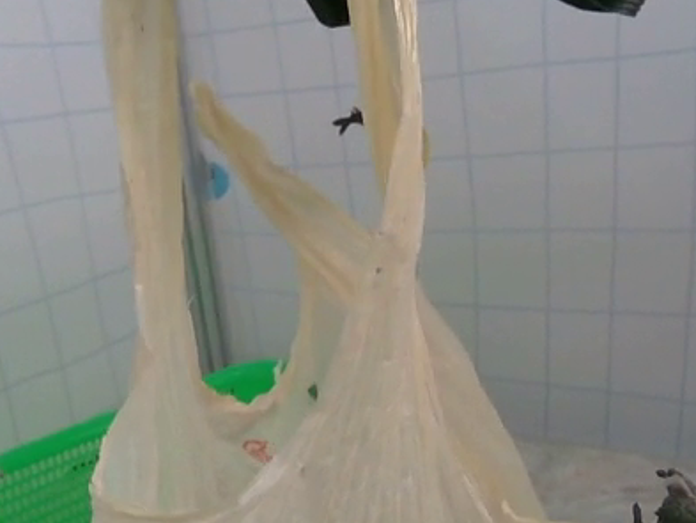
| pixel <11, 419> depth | 68.1 cm |
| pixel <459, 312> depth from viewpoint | 80.0 cm |
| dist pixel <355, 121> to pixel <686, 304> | 39.4 cm |
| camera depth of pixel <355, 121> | 79.4 cm |
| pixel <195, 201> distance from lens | 89.1 cm |
